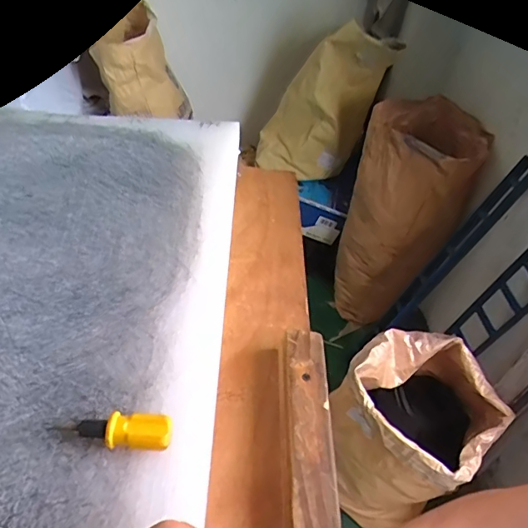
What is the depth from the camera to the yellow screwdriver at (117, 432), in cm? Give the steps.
Edge pixels: (47, 428), (172, 433)
True span parallel to the image plane ≈ 9.7 cm
Apparent span = √((172 − 47)² + (433 − 428)²) = 125 px
Focal length ≈ 460 px
Distance = focal length × true span ÷ apparent span = 460 × 9.7 ÷ 125 = 35.7 cm
